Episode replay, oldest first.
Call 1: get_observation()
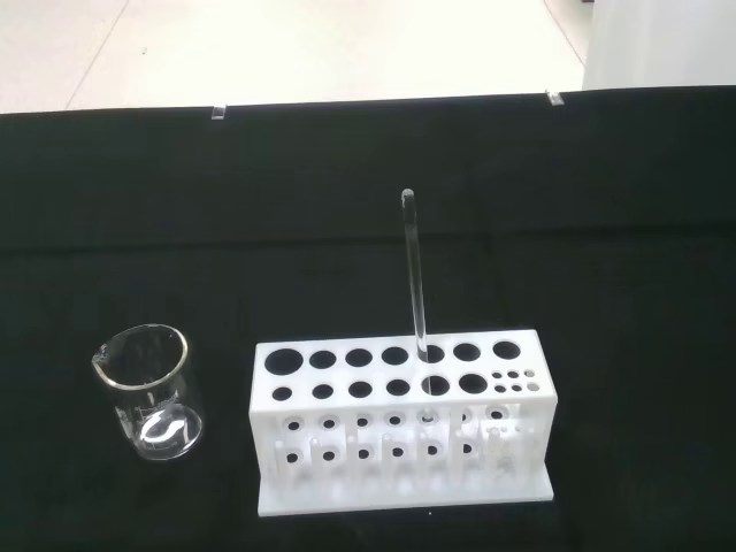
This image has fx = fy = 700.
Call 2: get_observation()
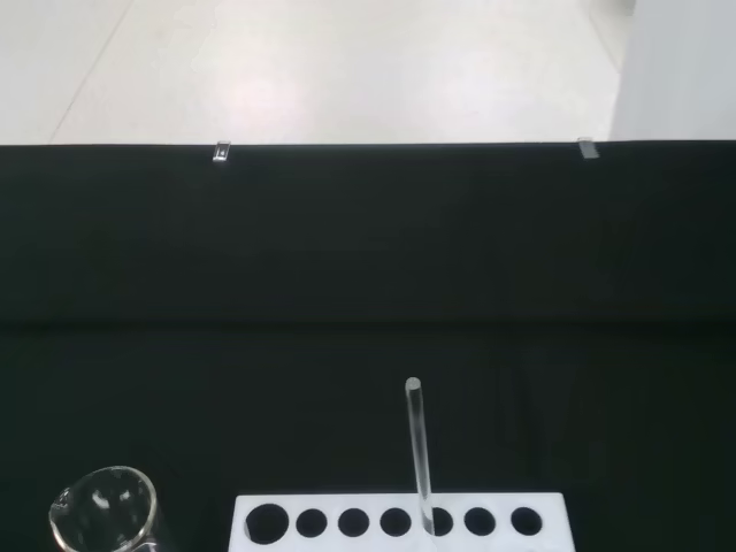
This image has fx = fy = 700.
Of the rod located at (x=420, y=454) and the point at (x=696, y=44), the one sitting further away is the point at (x=696, y=44).
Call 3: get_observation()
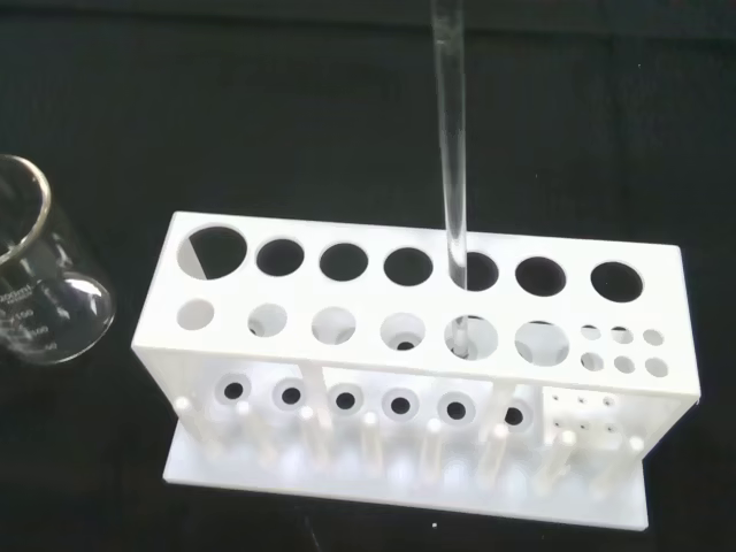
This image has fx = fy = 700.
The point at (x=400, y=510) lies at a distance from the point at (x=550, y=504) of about 7.0 centimetres.
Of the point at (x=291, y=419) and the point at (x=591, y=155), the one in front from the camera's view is the point at (x=291, y=419).
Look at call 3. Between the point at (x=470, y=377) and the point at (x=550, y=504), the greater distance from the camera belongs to the point at (x=550, y=504).
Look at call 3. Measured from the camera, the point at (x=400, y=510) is 33.6 centimetres away.
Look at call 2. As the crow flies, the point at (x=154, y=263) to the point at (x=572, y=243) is 47.8 centimetres.
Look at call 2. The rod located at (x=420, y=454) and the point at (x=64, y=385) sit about 41.3 centimetres from each other.
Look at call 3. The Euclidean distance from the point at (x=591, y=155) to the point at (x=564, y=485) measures 21.6 centimetres.
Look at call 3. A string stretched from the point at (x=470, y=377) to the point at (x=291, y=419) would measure 11.5 centimetres.
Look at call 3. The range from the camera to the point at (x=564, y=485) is 33.5 centimetres.
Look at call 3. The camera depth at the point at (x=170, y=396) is 33.2 centimetres.
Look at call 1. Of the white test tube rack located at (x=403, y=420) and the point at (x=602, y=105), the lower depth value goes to the white test tube rack located at (x=403, y=420).
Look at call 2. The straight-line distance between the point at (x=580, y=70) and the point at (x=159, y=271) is 217.6 centimetres.
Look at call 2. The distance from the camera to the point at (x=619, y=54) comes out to 265.7 centimetres.
